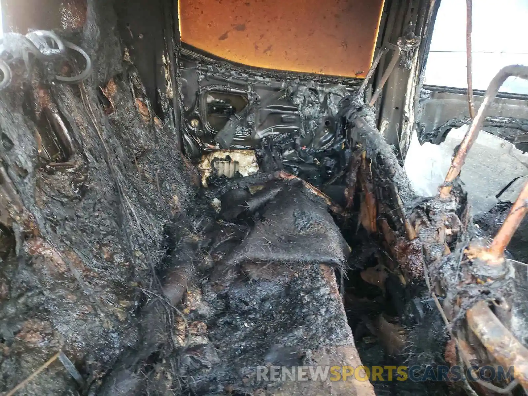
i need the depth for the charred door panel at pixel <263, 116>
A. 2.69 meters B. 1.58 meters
B. 1.58 meters
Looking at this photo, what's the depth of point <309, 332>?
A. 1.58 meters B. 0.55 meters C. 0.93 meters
C. 0.93 meters
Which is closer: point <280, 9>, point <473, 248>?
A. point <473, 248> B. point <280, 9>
A. point <473, 248>
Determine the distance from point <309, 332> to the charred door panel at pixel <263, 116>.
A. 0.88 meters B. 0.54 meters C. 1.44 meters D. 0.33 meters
A. 0.88 meters
